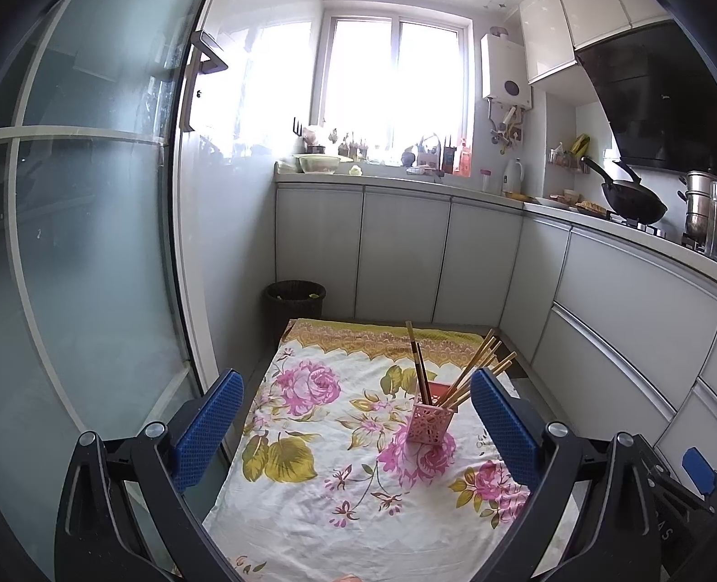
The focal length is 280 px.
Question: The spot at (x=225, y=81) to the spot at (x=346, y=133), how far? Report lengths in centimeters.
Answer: 121.6 cm

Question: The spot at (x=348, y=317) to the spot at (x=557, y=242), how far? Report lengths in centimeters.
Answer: 105.9 cm

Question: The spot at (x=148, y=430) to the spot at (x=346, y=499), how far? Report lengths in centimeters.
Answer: 39.8 cm

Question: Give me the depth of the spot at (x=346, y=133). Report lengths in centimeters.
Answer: 162.9 cm

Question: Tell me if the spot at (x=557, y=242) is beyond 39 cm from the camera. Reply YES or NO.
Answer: YES

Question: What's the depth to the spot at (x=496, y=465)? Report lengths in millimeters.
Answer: 397 mm

